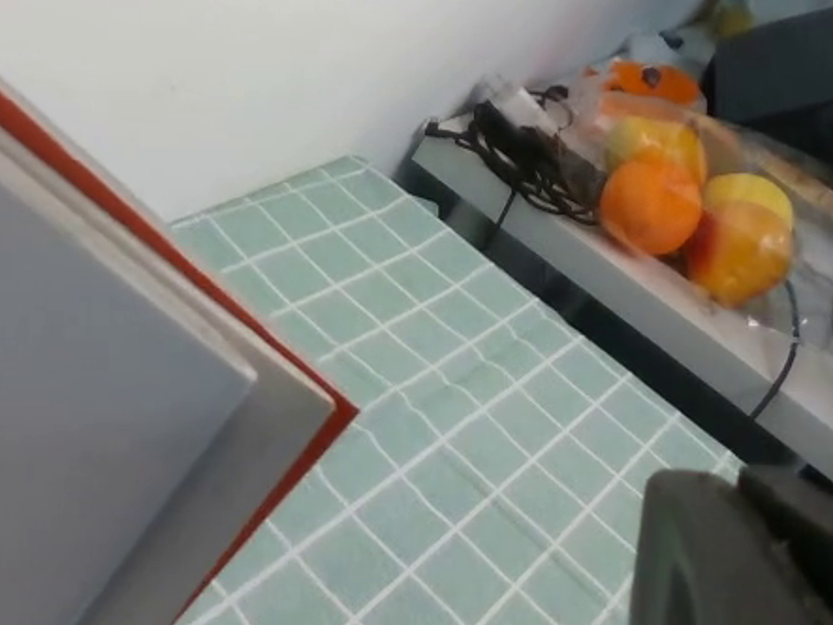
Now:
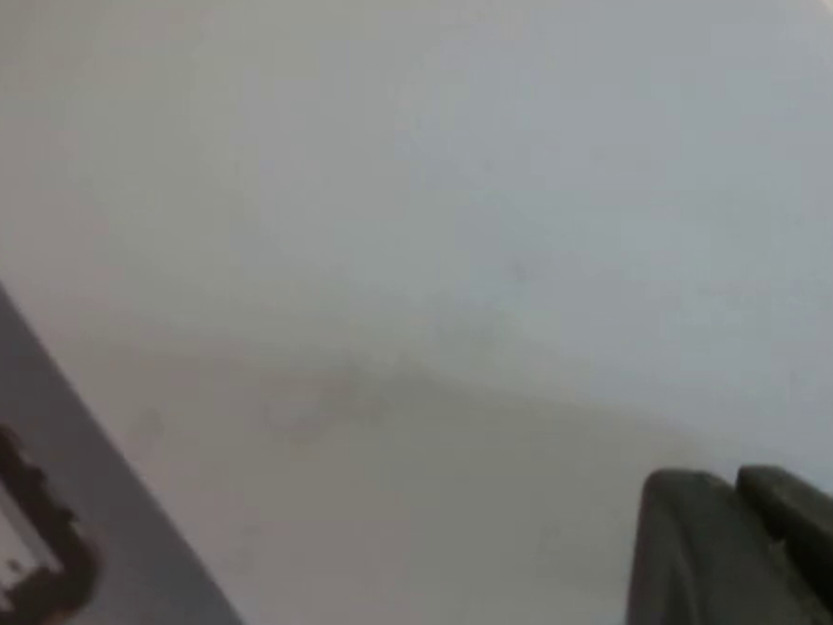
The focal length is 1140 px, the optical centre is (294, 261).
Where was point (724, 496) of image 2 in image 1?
on the gripper
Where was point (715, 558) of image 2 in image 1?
on the gripper
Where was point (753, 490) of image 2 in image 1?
on the gripper
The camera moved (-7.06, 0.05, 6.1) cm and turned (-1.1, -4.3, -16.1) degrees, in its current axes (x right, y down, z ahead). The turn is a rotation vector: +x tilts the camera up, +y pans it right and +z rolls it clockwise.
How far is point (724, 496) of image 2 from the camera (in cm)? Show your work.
Match in image 1: it moves with the camera, so can't triangulate
Depth: about 10.5 cm
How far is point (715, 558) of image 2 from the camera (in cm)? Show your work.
Match in image 1: it moves with the camera, so can't triangulate
Depth: about 9.4 cm
